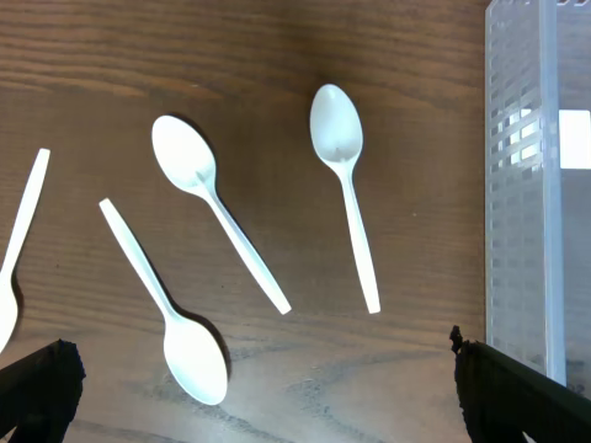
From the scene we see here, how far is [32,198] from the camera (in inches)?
11.44

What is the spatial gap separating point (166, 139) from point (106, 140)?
5.1 cm

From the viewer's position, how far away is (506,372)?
80 millimetres

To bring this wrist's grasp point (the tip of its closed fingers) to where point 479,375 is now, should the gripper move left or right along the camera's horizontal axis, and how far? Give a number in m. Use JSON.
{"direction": "right", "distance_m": 0.048}

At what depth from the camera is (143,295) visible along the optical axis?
11.35 inches

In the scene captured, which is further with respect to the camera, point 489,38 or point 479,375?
point 489,38

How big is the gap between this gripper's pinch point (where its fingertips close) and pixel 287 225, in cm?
20.7

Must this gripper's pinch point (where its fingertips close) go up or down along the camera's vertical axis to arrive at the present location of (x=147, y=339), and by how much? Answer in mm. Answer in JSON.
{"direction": "down", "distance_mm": 52}

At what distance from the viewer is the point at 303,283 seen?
296mm

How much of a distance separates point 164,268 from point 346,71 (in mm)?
206

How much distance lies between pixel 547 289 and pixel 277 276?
16.4cm

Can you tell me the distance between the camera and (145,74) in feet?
1.003

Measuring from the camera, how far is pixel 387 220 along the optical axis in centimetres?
30.4

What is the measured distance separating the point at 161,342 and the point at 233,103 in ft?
0.617

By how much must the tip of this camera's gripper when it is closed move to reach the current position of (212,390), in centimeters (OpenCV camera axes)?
(-5.2, 8.7, 18.7)

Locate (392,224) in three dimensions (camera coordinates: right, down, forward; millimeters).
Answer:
(71, 2, 304)

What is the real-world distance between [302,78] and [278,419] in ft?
0.837

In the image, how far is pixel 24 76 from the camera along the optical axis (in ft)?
0.984

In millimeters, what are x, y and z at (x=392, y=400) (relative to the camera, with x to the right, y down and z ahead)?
(68, 129, 291)

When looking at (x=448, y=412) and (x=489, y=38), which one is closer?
(x=448, y=412)

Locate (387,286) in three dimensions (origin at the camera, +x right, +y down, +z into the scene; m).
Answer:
(0.066, 0.047, 0.299)

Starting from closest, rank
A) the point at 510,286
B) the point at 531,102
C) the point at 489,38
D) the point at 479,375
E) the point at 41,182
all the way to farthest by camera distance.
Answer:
the point at 479,375 → the point at 531,102 → the point at 510,286 → the point at 41,182 → the point at 489,38

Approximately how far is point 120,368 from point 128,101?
0.665 feet

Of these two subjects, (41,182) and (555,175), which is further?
(41,182)

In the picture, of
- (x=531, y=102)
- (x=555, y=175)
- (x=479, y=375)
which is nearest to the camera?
(x=479, y=375)

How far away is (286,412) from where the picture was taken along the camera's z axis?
286 millimetres

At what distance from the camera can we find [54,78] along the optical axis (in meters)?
0.301
